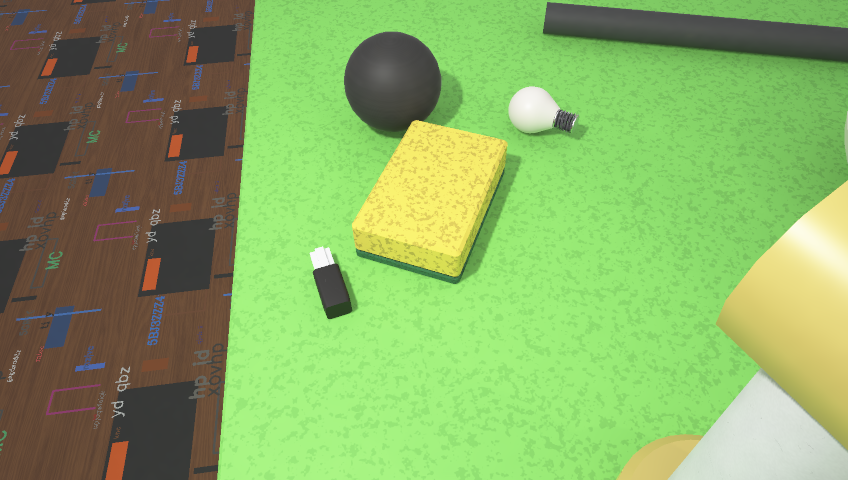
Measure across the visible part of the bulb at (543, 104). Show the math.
Actual size ~ 2.7 cm
Edges: (543, 130), (544, 90)
Size in the image = sqrt((544 - 543)**2 + (130 - 90)**2) = 40 px
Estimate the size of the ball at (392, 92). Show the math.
Actual size ~ 6.4 cm
Edges: (392, 31), (392, 131)
Size in the image = 131 - 31 = 100 px
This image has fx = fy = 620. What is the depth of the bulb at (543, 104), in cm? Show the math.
Depth = focal length * actual size / size in the image = 620 * 2.7 / 40 = 41.9 cm
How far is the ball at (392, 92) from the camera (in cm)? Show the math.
Depth = focal length * actual size / size in the image = 620 * 6.4 / 100 = 39.7 cm
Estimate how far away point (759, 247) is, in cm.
36.8
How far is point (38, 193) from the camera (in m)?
1.340
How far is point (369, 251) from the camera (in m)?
0.360
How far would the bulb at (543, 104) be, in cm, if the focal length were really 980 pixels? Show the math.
Depth = focal length * actual size / size in the image = 980 * 2.7 / 40 = 66.2 cm
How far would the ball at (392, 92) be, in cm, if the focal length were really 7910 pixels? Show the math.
Depth = focal length * actual size / size in the image = 7910 * 6.4 / 100 = 506.2 cm
